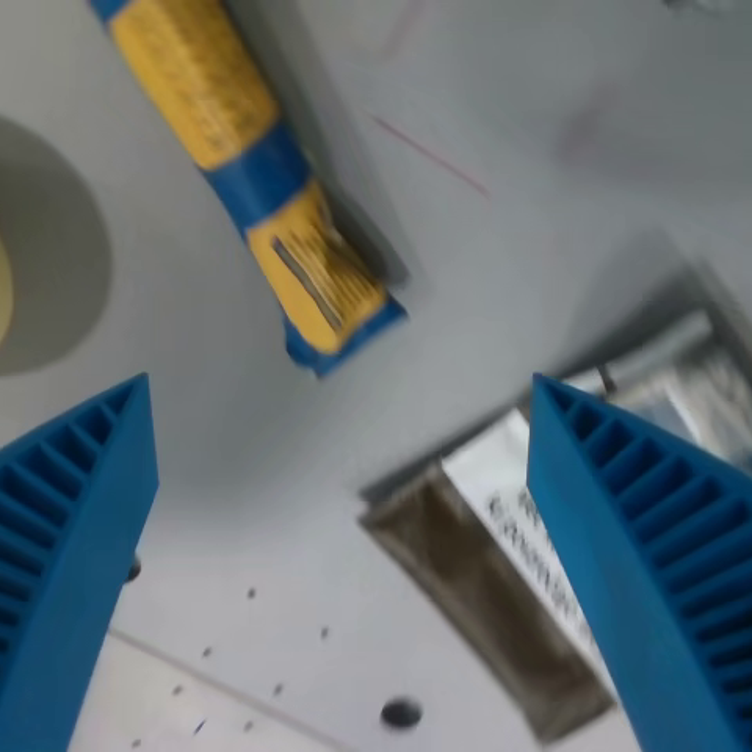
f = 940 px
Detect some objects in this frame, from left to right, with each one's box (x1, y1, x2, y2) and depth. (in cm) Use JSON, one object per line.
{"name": "yellow blue wrapped bar", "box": [91, 0, 404, 376], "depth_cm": 27.0}
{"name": "brown clear plastic packet", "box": [362, 464, 613, 743], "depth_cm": 36.3}

